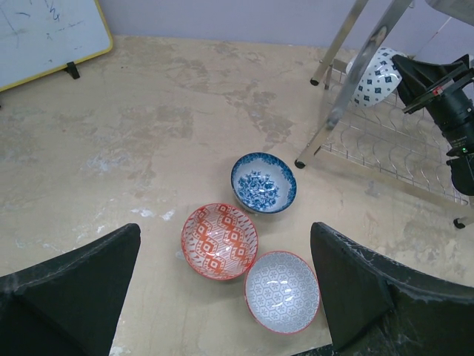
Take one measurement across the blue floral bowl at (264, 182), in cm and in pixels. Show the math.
True span ≈ 10.9 cm
Opposite edges: (264, 153), (264, 213)
Apparent span = 213 − 153 = 60 px
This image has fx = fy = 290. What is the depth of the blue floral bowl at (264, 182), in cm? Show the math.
Depth = focal length × true span / apparent span = 290 × 10.9 / 60 = 52.7 cm
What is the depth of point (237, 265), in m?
0.447
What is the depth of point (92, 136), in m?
0.526
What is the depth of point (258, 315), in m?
0.408
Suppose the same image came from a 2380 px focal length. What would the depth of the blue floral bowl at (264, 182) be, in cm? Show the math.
Depth = focal length × true span / apparent span = 2380 × 10.9 / 60 = 432.4 cm
